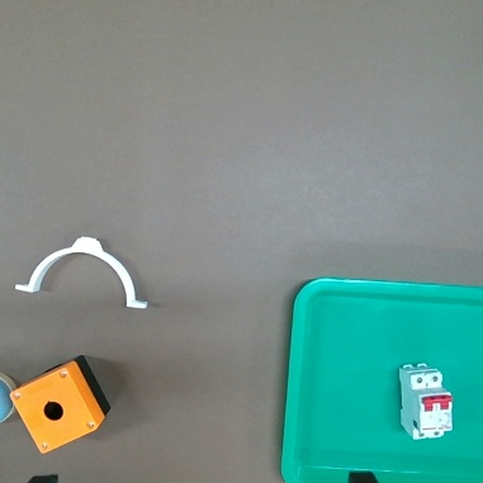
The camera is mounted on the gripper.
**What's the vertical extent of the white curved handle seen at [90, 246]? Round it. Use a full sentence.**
In this pose, the height of the white curved handle seen at [90, 246] is 2 cm.

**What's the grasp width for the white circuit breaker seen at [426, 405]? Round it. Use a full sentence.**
Width-wise, the white circuit breaker seen at [426, 405] comes in at 6 cm.

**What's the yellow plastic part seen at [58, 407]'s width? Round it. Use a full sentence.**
A grasp on the yellow plastic part seen at [58, 407] requires a jaw opening of about 8 cm.

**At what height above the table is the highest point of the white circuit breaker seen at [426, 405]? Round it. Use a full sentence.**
The top of the white circuit breaker seen at [426, 405] is 7 cm above the table.

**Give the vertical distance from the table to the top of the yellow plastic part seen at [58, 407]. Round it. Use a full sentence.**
The top of the yellow plastic part seen at [58, 407] is 6 cm above the table.

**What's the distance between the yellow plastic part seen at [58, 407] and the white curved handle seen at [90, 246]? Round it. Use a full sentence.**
The white curved handle seen at [90, 246] lies at a distance from the yellow plastic part seen at [58, 407] of about 18 cm.

